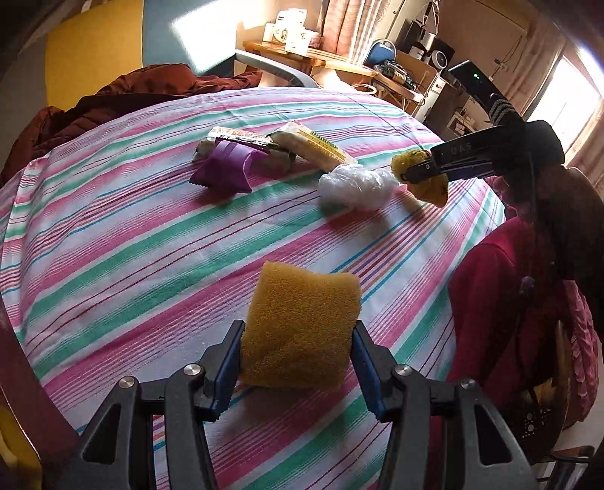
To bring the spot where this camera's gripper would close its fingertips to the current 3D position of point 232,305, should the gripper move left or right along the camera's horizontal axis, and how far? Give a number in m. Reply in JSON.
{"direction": "left", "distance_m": 0.041}

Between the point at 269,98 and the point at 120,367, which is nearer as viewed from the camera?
the point at 120,367

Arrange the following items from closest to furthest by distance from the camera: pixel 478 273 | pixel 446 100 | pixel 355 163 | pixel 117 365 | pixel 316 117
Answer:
pixel 117 365 → pixel 478 273 → pixel 355 163 → pixel 316 117 → pixel 446 100

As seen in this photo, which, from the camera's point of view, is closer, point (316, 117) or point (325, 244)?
point (325, 244)

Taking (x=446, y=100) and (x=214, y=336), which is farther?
(x=446, y=100)

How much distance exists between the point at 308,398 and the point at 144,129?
1.151ft

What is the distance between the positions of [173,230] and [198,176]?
54 millimetres

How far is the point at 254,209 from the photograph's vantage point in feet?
0.632

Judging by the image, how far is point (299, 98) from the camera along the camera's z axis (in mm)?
365

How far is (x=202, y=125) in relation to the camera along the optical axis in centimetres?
24.9

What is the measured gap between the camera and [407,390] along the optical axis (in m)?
0.063

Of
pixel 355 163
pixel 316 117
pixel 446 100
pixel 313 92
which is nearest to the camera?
pixel 355 163

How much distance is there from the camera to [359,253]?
0.629 ft

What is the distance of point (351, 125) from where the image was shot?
34.4 centimetres

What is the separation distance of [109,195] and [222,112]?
0.208m

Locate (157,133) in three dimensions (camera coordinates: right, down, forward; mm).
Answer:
(-177, -165, 223)

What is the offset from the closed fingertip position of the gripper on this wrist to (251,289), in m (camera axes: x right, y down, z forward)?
(-0.030, -0.017, 0.022)

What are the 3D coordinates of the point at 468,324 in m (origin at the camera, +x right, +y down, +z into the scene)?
(0.146, 0.052, 0.153)

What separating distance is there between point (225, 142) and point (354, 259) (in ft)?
0.514

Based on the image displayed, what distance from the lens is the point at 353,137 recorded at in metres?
0.313

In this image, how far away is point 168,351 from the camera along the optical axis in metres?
0.116

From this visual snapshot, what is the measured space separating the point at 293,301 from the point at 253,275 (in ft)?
0.188

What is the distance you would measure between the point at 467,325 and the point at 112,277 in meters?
0.282

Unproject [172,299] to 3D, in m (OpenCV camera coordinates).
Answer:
(-0.081, 0.024, 0.134)

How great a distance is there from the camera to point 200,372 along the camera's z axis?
72 mm

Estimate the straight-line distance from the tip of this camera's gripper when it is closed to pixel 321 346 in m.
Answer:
0.029

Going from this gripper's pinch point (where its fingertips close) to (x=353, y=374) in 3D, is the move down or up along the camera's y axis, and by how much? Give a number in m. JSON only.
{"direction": "down", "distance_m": 0.038}
